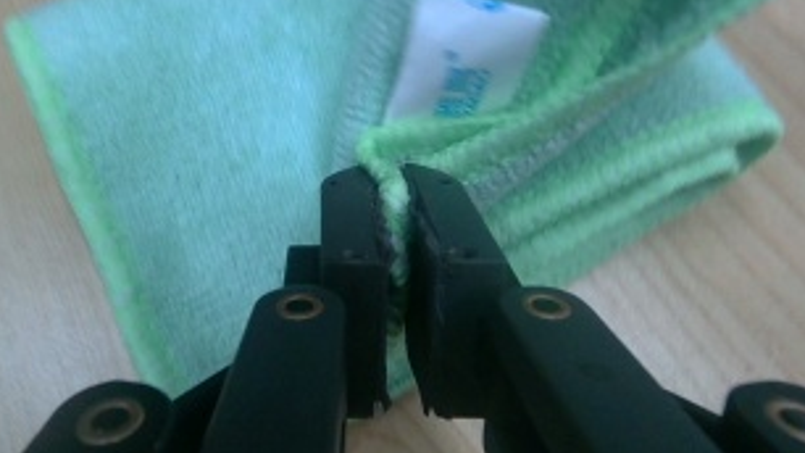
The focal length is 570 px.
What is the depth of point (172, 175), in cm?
11.6
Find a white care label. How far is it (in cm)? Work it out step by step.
Pixel: (474, 38)
Edges: (405, 50), (519, 80)
Size in pixels = √((519 − 405)² + (80 − 50)²) = 118 px
Actual size ≈ 2.0 cm
Distance from the camera = focal length × actual size ÷ size in pixels = 570 × 2.0 ÷ 118 = 9.7 cm
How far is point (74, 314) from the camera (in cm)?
12.5
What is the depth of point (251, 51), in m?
0.131
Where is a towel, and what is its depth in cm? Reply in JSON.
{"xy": [211, 64], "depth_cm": 13.0}
